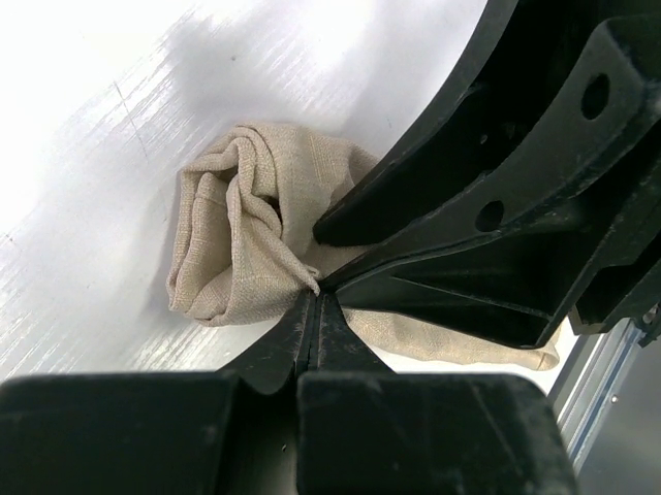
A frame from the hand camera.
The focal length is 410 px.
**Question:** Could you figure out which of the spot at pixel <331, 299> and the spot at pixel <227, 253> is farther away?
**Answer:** spot at pixel <227, 253>

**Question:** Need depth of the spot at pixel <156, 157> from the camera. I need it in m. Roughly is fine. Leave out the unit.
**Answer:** 0.15

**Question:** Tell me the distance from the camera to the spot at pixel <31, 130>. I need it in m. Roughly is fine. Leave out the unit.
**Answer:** 0.13

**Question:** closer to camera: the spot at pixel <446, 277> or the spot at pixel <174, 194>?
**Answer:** spot at pixel <446, 277>

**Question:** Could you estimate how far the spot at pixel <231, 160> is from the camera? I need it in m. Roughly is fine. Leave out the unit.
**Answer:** 0.15

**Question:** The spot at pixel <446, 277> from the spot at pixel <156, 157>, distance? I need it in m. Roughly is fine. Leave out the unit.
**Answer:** 0.11

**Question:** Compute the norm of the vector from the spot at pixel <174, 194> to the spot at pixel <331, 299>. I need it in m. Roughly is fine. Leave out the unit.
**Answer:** 0.08

